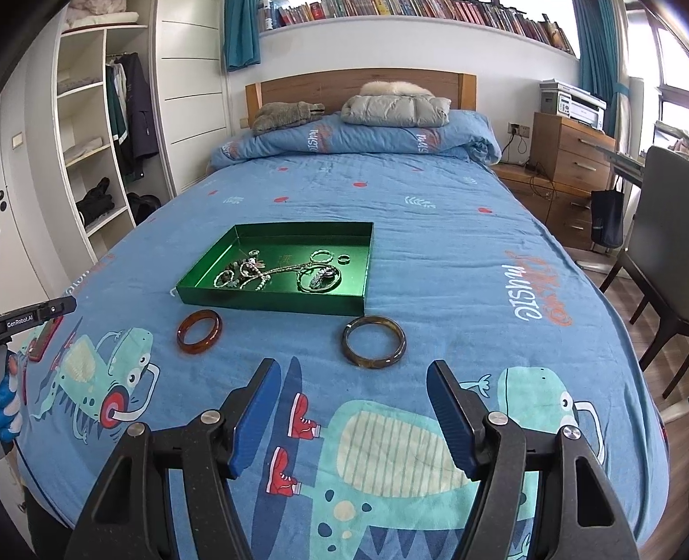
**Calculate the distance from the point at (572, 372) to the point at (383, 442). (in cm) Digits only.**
25.2

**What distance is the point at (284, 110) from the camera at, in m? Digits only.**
1.252

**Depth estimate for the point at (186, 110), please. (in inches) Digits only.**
50.4

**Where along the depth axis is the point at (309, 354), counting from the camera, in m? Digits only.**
0.305

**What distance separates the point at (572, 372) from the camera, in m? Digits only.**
0.236

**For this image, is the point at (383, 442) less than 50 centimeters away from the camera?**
yes

